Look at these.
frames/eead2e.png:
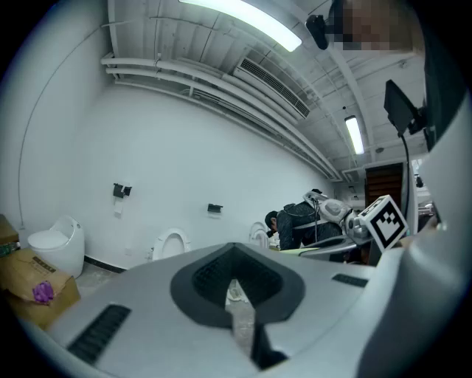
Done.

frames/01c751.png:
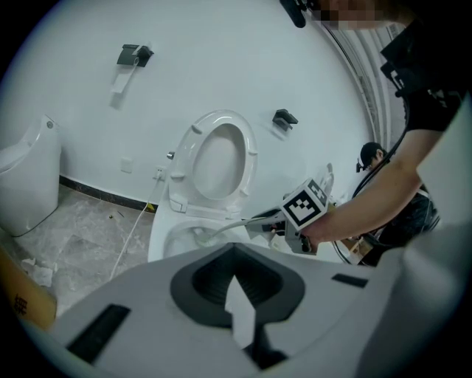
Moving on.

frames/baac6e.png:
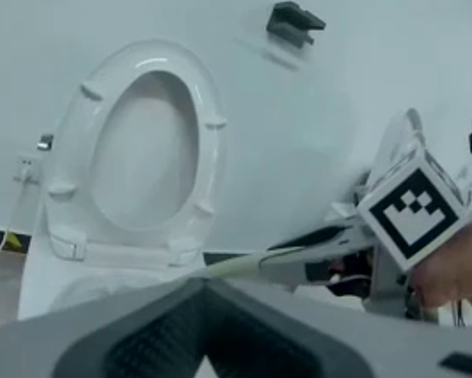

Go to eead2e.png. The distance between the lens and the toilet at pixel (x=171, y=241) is 0.92 m.
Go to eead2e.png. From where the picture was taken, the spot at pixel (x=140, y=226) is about 1.02 m away.
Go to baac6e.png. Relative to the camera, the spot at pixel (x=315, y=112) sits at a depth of 1.08 m.
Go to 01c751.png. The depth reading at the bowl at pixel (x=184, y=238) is 0.45 m.
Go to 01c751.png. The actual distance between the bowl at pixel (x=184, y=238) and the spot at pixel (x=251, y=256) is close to 0.47 m.
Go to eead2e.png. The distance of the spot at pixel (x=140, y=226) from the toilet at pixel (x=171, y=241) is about 0.50 m.
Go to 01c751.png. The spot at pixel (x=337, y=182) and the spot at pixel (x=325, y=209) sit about 2.16 m from each other.
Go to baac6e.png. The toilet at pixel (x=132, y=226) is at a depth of 0.52 m.
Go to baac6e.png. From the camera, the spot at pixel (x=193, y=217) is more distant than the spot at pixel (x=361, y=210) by 0.37 m.
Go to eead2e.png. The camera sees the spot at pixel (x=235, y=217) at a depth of 1.59 m.
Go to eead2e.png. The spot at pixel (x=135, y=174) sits 1.04 m from the camera.
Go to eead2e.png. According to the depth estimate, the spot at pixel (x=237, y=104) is 1.42 m from the camera.
